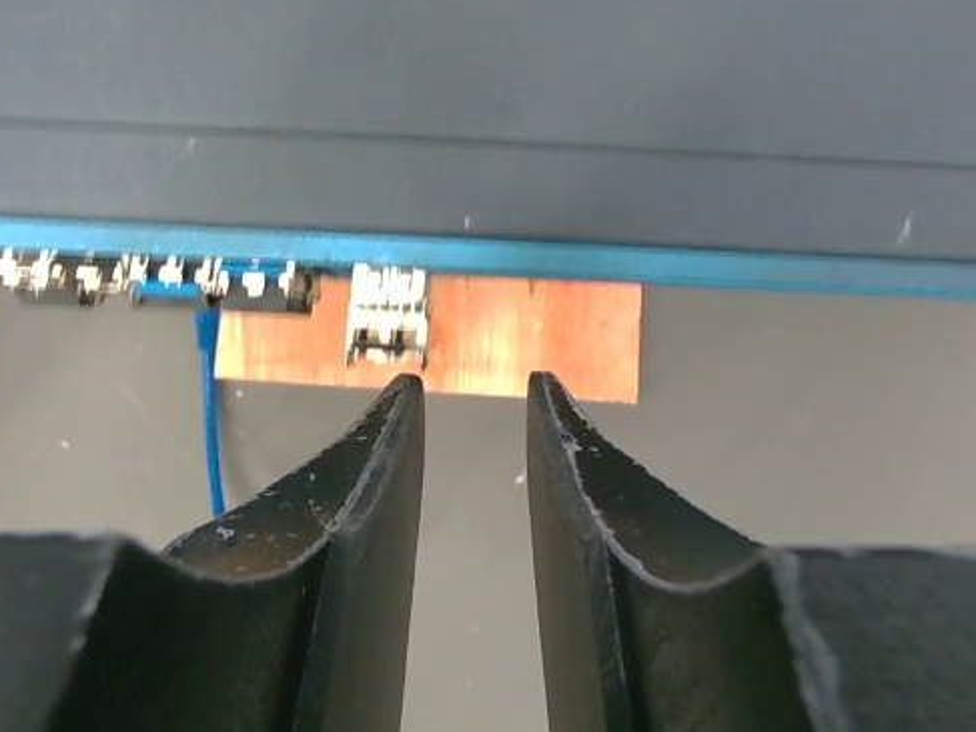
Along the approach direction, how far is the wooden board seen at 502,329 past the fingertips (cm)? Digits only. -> 16.9
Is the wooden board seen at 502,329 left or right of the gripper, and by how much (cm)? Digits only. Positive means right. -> +0.8
